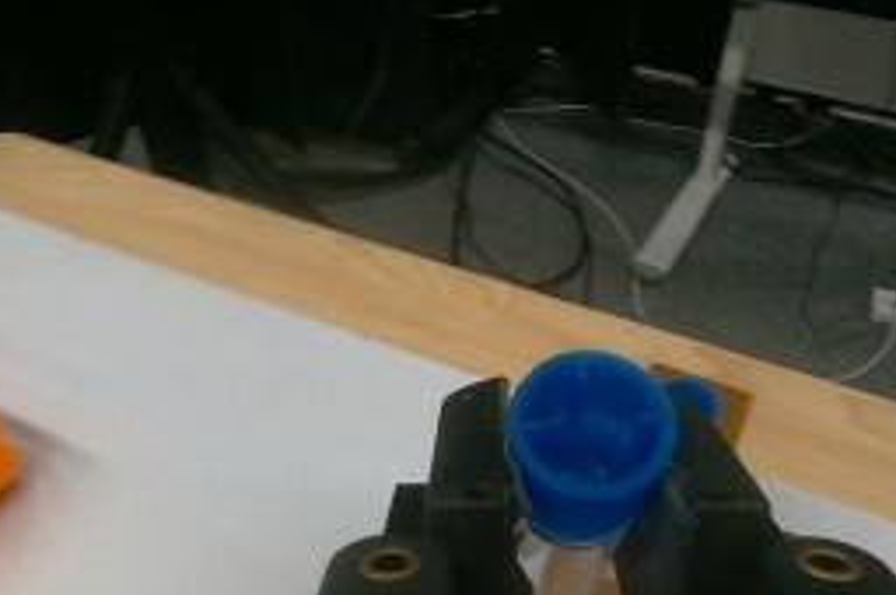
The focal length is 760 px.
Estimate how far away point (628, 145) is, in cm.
178.8
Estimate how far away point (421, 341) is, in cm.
41.9
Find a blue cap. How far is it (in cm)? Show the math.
Position in the image: (589, 404)
Endpoints: (591, 351), (591, 544)
Span in the image = 544 − 351 = 193 px
Real span ≈ 2.3 cm
Distance from the camera = focal length × real span / span in the image = 760 × 2.3 / 193 = 9.1 cm
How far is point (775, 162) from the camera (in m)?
1.73
